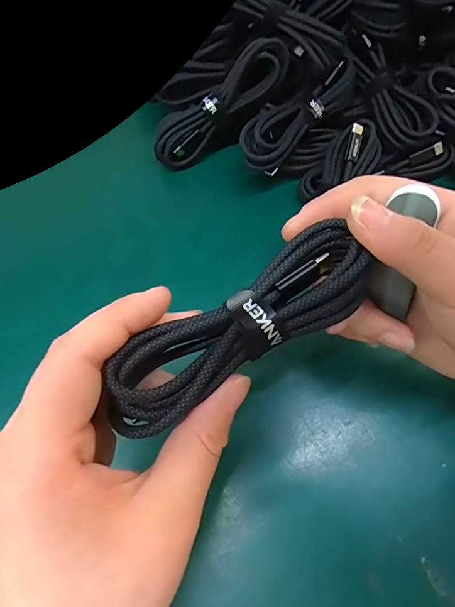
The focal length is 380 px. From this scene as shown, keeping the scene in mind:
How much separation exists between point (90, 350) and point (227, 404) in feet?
0.164

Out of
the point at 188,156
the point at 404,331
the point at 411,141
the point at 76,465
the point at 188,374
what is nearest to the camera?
the point at 76,465

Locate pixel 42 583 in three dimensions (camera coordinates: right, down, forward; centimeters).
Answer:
(-4.8, 7.3, 9.9)

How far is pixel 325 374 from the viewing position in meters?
0.249

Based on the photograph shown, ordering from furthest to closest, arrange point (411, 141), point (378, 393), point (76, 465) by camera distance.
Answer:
point (411, 141) → point (378, 393) → point (76, 465)

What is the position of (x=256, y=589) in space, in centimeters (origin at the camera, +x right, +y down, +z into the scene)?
(1.6, 15.2, 20.3)

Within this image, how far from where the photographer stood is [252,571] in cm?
20.8

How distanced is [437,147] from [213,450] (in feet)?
0.884

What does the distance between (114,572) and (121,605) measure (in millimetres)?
10

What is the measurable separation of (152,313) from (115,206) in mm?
206

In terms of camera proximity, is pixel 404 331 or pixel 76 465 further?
pixel 404 331

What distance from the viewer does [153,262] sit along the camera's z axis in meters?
0.279

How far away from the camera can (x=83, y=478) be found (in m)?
0.107

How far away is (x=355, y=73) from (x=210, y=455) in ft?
0.966

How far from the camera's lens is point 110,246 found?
0.289 meters

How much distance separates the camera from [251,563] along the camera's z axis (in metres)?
0.210

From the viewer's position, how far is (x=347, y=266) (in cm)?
14.3

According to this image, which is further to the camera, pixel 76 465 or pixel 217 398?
pixel 217 398

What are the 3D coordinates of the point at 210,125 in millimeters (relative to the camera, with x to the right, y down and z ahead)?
(-13, -133, 285)

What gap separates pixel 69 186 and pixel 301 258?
0.253m

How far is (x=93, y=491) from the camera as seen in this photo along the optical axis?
0.354ft

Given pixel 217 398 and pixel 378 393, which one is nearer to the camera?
pixel 217 398

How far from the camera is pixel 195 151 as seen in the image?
0.298 meters
